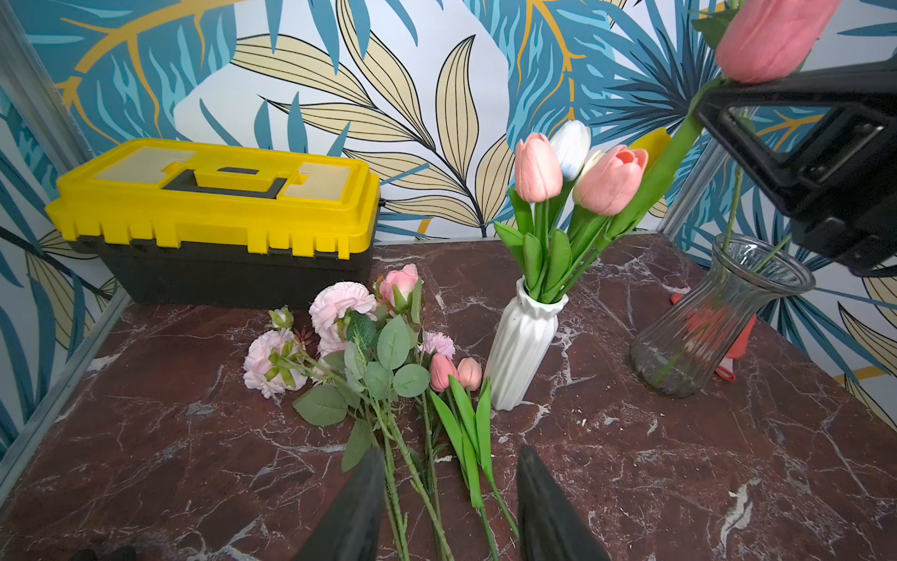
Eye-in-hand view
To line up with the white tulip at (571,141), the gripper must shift right.
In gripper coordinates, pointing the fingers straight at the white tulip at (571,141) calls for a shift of 4 inches to the right and 3 inches up.
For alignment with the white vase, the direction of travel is right.
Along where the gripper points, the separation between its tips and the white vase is 8 inches.
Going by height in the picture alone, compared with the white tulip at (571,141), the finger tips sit lower.
